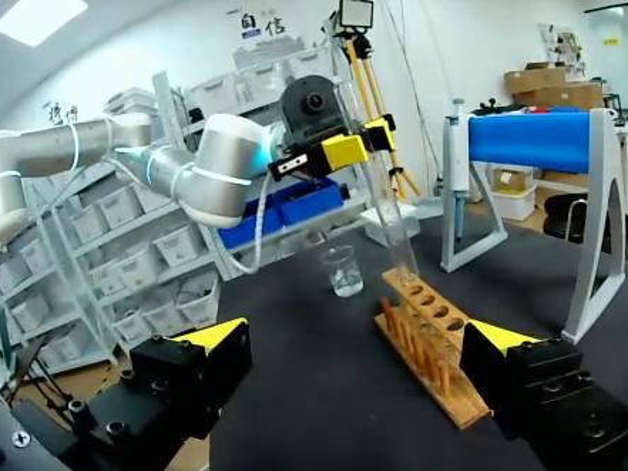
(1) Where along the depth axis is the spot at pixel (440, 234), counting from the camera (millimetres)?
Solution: 662
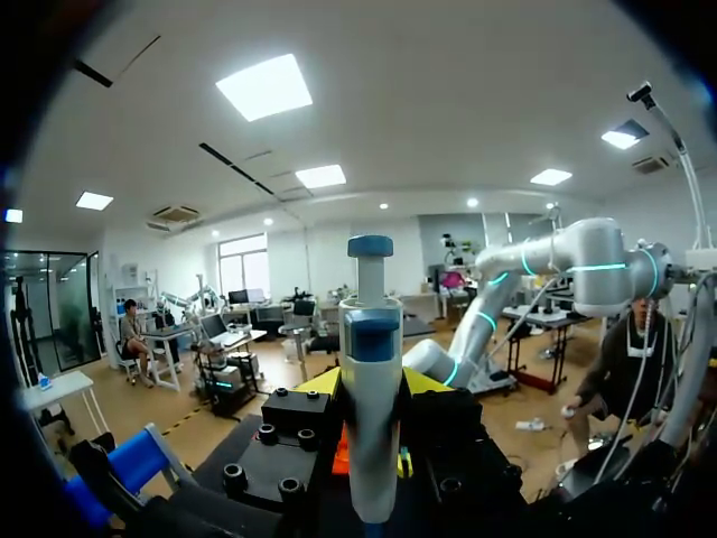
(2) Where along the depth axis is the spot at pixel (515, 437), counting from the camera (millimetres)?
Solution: 1204
